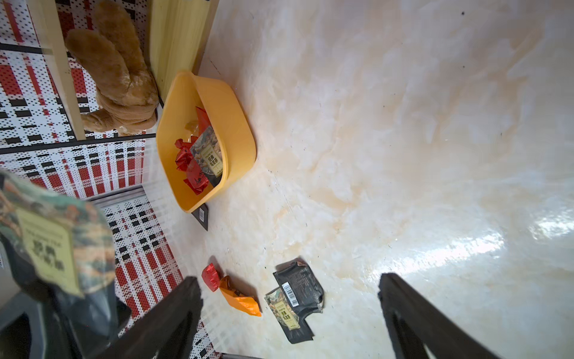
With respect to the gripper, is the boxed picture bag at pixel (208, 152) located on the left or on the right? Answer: Left.
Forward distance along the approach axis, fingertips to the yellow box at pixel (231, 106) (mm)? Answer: 225 mm.
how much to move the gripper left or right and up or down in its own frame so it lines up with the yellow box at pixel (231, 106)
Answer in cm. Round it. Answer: 8 cm to the left, 5 cm up.
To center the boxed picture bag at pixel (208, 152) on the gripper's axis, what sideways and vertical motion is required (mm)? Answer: 140 mm to the left, 30 mm down.
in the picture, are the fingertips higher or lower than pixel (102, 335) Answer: Higher.
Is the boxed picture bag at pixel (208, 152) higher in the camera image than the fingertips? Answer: Yes.
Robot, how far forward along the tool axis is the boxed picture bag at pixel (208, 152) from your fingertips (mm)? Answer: 264 mm.
